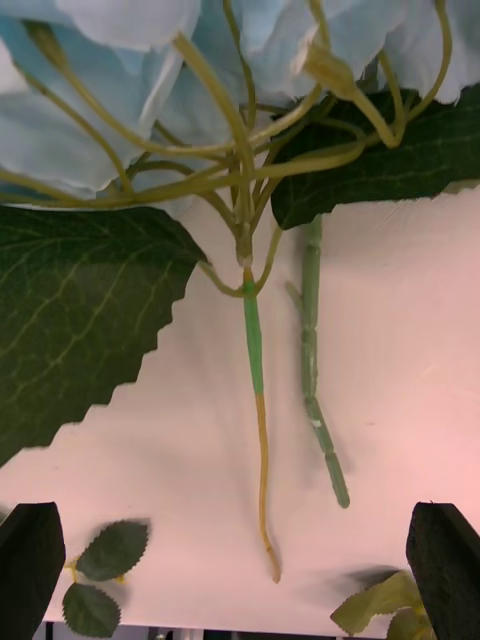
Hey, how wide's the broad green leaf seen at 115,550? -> Roughly 2.5cm
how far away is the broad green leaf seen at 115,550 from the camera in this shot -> Roughly 20.2cm
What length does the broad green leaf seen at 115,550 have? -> Roughly 4.0cm
